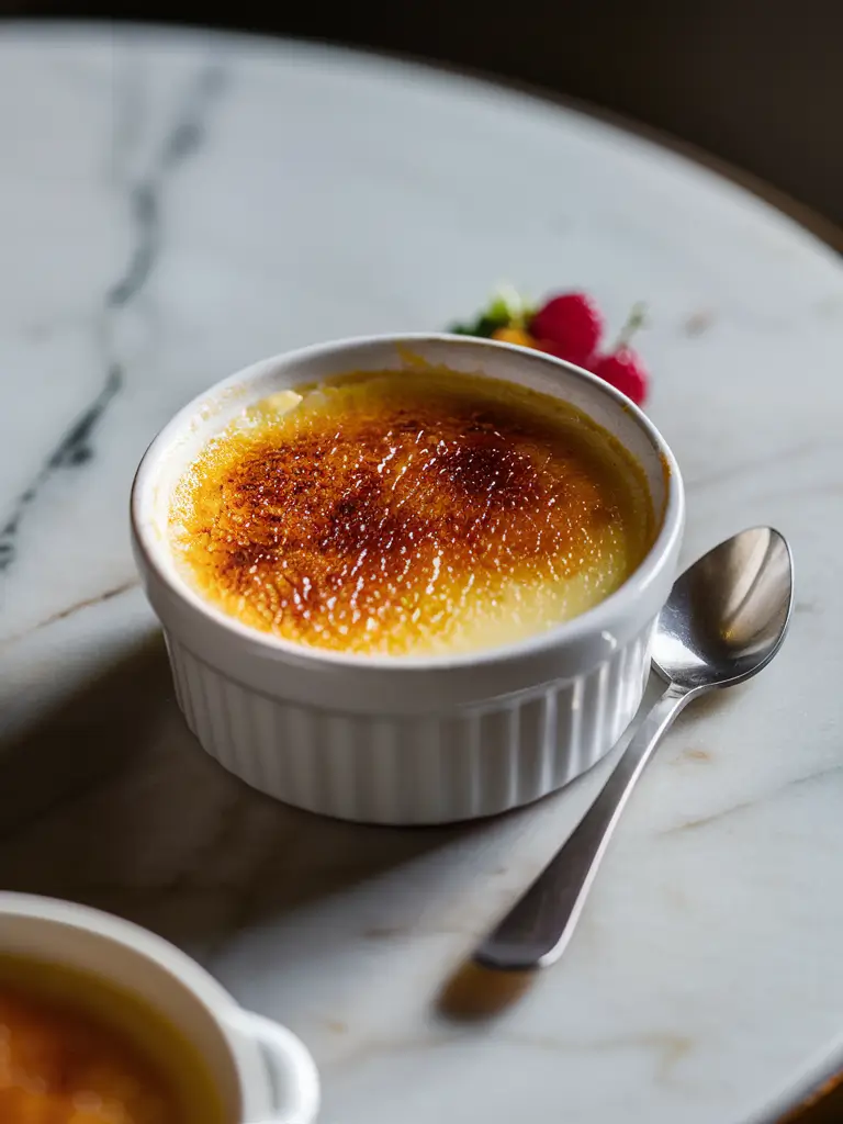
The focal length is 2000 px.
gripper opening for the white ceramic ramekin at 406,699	0.081 m
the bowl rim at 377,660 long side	0.091 m
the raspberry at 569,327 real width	0.015 m
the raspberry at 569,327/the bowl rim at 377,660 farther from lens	the raspberry
